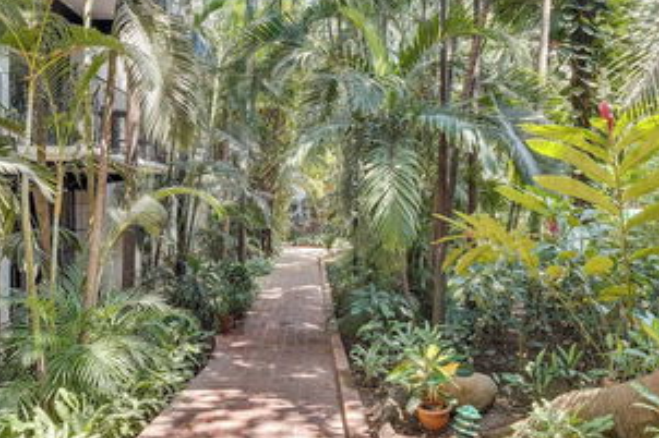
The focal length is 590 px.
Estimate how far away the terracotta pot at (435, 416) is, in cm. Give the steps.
Edge pixels: (415, 415), (450, 415)
True span ≈ 26.5 cm
Span in the image = 450 - 415 = 35 px
Distance = focal length · true span / span in the image = 590 · 26.5 / 35 = 446.7 cm
